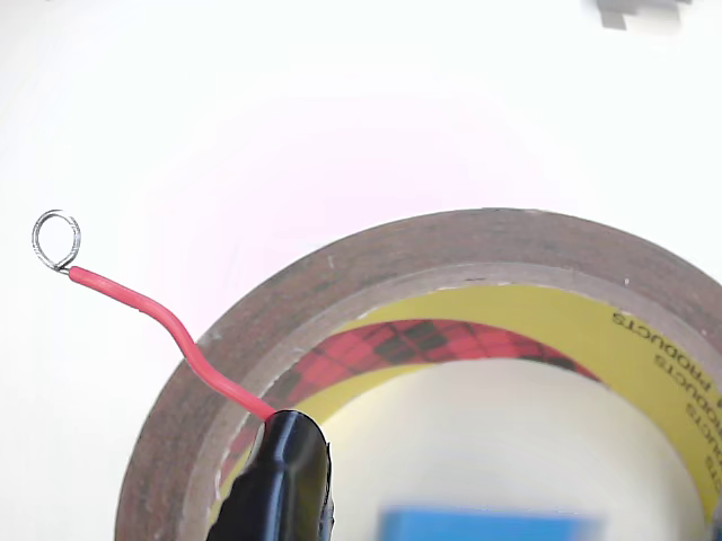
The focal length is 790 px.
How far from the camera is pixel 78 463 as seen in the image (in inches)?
9.18

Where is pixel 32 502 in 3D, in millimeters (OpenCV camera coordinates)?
(-117, 77, 224)

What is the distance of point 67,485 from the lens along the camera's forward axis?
0.751 feet

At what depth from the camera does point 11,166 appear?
0.301 meters

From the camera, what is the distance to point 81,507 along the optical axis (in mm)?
225

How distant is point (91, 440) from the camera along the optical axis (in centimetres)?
23.8

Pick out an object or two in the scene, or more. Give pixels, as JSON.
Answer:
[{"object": "red wire", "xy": [169, 326]}, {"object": "tape", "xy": [371, 264]}, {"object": "cube", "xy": [490, 525]}, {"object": "small metal ring", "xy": [55, 240]}]

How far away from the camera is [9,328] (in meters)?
0.261

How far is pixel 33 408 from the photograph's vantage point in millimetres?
244

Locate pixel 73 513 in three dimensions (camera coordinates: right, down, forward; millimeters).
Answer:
(-101, 79, 224)

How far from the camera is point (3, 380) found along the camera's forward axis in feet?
0.819
